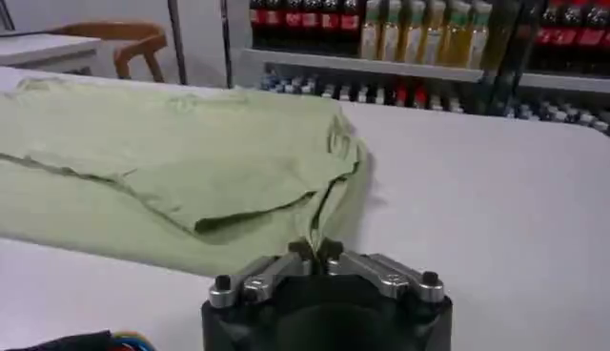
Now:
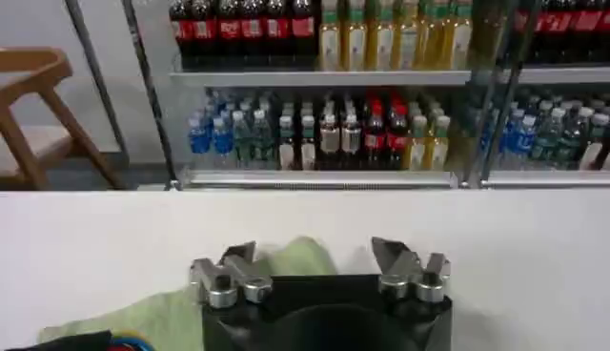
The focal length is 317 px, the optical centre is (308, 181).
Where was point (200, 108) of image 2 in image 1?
[259, 80]
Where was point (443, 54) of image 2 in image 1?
[462, 55]
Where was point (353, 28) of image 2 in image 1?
[389, 26]
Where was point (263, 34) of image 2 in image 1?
[318, 25]
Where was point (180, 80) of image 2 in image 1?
[250, 55]
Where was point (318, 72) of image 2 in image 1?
[357, 59]
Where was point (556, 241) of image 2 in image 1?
[447, 127]
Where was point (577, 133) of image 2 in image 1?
hidden
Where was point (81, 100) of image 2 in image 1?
[163, 69]
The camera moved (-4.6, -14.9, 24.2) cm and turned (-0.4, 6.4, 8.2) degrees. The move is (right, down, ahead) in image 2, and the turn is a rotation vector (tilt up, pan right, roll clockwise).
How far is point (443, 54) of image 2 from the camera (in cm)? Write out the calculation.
In image 1: (462, 55)
Lens distortion: small
With the camera's turn undone = (462, 55) rotated by (0.4, -6.4, -8.2) degrees = (402, 40)
Parallax in x = 402 - 443 = -41 px
Pixels from centre = 402 - 308 = 94 px
Depth = (focal length * move right - pixels from centre * move ahead) / parallax = (317 * (-4.6) - 94 * 24.2) / (-41) = (-1458.2 - 2274.8) / (-41) = -3733 / (-41) = 91.0 cm
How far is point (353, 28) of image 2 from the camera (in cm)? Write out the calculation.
In image 1: (389, 26)
Lens distortion: small
With the camera's turn undone = (389, 26) rotated by (0.4, -6.4, -8.2) degrees = (330, 19)
Parallax in x = 330 - 353 = -23 px
Pixels from centre = 330 - 308 = 22 px
Depth = (focal length * move right - pixels from centre * move ahead) / parallax = (317 * (-4.6) - 22 * 24.2) / (-23) = (-1458.2 - 532.4) / (-23) = -1990.6 / (-23) = 86.5 cm
